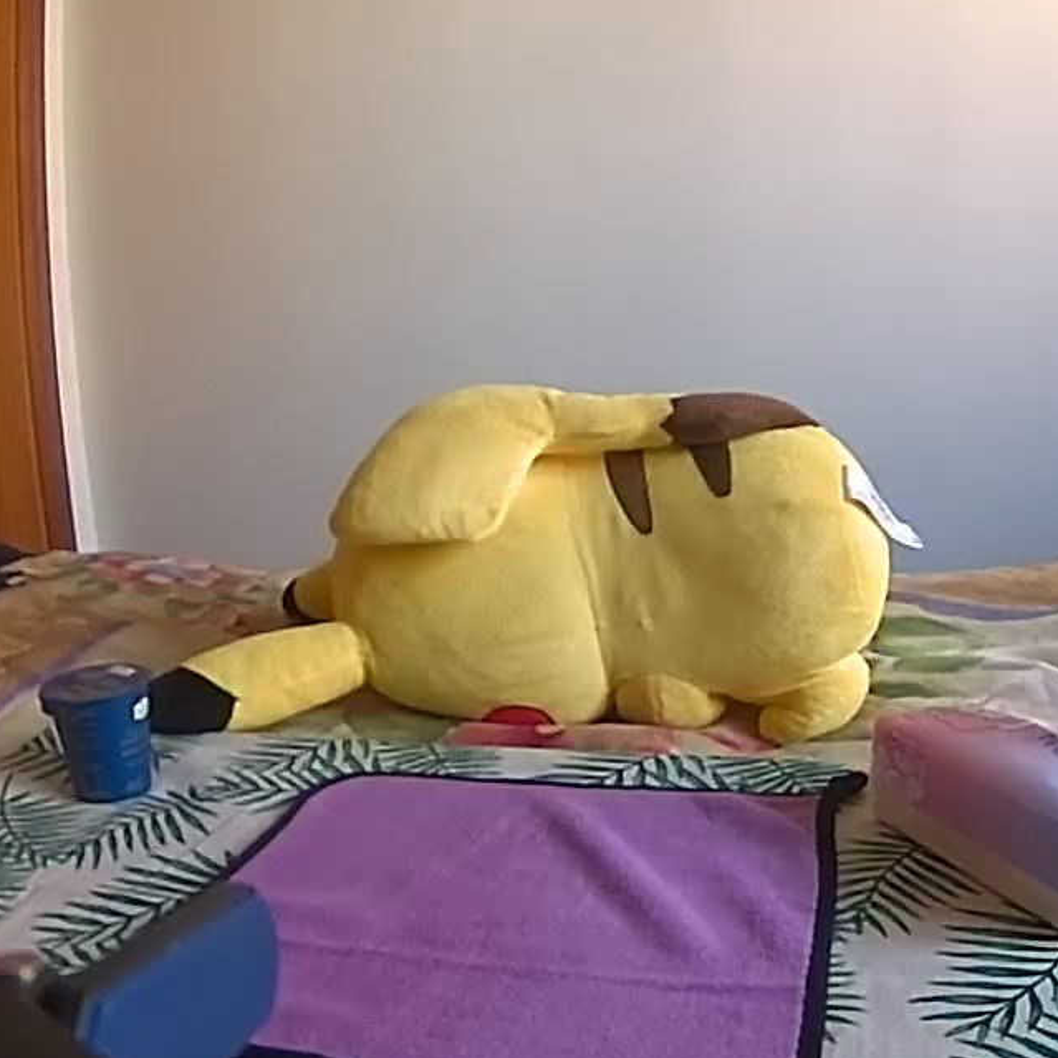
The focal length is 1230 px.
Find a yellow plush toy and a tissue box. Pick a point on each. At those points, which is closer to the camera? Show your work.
Yellow plush toy: pixel (529, 545), depth: about 79.3 cm
Tissue box: pixel (1053, 815), depth: about 49.5 cm
Comparison: 49.5 < 79.3
Closer: tissue box
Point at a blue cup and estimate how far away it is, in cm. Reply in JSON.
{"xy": [96, 702], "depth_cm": 62.0}
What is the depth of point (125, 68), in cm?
180.3
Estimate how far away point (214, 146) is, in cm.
181.9
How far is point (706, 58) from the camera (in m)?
1.67
